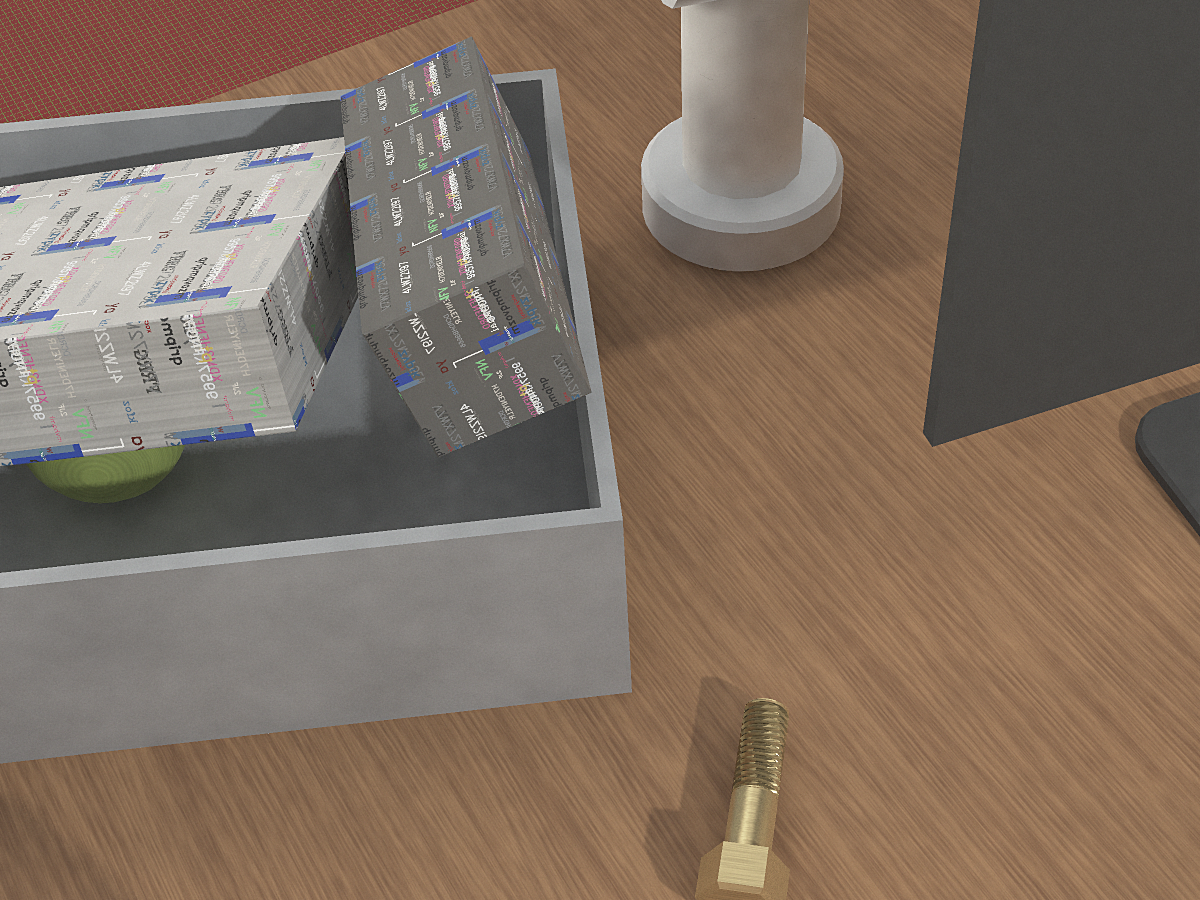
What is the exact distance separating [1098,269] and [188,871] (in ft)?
1.441

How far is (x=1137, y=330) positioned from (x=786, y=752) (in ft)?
0.767

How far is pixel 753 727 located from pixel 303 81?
0.553 meters

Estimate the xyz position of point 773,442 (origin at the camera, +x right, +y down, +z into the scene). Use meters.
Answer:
(0.086, -0.004, 0.905)

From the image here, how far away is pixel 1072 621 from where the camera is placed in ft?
2.705

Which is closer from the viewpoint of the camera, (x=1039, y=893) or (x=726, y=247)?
(x=1039, y=893)

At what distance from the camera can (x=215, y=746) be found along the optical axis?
31.48 inches

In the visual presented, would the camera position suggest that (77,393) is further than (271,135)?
No

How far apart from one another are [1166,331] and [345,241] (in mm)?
362

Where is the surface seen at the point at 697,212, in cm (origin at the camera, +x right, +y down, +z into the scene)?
(5.2, -12.7, 97.1)

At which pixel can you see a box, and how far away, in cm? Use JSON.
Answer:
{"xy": [456, 252], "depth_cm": 72.4}

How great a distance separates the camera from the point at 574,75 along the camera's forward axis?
3.654 feet

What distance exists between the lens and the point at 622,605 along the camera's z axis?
761 mm

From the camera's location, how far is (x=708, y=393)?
0.930 meters

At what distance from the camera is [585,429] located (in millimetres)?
817

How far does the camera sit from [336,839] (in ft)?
2.513

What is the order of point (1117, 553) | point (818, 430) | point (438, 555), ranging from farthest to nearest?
point (818, 430), point (1117, 553), point (438, 555)

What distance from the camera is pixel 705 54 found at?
916 mm
